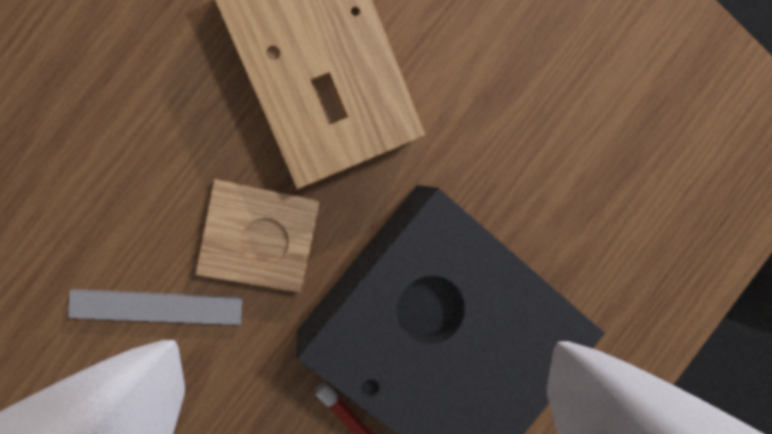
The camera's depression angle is 79°.
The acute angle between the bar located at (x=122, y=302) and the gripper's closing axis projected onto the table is 4°.
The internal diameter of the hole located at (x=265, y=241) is 2.8 centimeters.
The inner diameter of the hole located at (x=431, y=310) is 3.8 centimeters.
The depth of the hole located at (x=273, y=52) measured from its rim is 0.6 centimeters.
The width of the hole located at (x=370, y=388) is 1.0 centimeters.
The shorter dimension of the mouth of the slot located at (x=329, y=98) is 1.2 centimeters.
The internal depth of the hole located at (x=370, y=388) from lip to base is 0.7 centimeters.
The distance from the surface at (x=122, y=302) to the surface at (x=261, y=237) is 8.8 centimeters.
